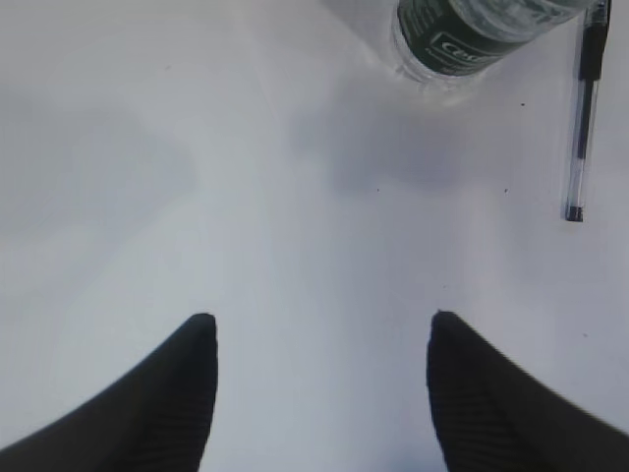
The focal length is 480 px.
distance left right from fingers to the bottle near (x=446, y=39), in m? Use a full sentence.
Relative to the jaws, the side-to-side position of the bottle near (x=446, y=39) is 0.06 metres to the right.
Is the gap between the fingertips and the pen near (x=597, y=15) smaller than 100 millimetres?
no
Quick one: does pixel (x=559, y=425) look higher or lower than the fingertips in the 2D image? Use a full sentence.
Pixel (x=559, y=425) is lower in the 2D image.
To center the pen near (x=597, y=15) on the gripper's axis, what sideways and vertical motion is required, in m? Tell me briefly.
It's 0.16 metres to the right and 0.08 metres up.
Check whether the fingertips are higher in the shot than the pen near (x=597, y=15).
No.
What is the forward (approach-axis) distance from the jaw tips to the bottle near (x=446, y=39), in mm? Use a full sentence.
The bottle near (x=446, y=39) lies ahead of the gripper tips, along the gripper axis, by 127 millimetres.
